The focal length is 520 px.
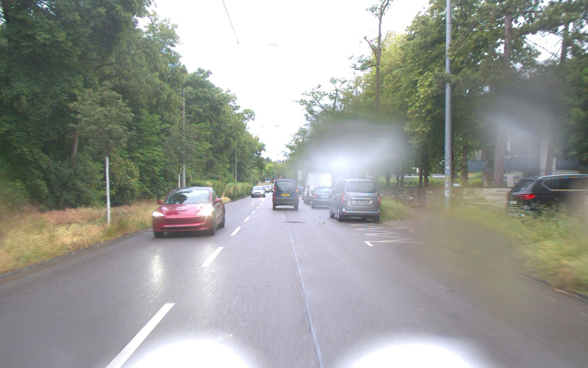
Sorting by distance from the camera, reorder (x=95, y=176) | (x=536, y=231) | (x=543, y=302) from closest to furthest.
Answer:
(x=543, y=302) < (x=536, y=231) < (x=95, y=176)

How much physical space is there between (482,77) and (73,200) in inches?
789

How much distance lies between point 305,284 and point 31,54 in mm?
19650

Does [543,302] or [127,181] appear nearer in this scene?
[543,302]

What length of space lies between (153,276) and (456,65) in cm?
2159

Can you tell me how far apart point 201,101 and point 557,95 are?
54.5 meters

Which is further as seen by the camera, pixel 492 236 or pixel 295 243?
pixel 295 243

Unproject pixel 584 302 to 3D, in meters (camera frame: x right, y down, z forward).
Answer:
(4.06, 1.58, 7.22)

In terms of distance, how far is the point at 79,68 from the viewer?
87.7 feet

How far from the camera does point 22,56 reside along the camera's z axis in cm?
2208

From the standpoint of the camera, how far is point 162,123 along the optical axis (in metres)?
46.5

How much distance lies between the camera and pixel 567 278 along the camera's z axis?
7.96 metres

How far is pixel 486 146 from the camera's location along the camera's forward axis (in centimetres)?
2542

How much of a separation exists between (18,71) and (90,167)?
8.31 m

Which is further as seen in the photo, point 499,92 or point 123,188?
point 123,188

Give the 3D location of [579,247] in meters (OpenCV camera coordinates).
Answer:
(4.70, 1.00, 8.49)

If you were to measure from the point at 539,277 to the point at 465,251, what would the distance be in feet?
12.2

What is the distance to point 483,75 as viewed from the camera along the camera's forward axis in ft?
72.3

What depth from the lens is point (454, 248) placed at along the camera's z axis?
13043 millimetres

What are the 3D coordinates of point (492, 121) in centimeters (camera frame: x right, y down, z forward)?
(1080, -325, 2810)

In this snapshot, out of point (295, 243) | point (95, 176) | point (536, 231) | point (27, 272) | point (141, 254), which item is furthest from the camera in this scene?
point (95, 176)

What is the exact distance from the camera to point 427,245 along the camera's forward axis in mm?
13582

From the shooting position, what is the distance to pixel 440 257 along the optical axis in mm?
11450
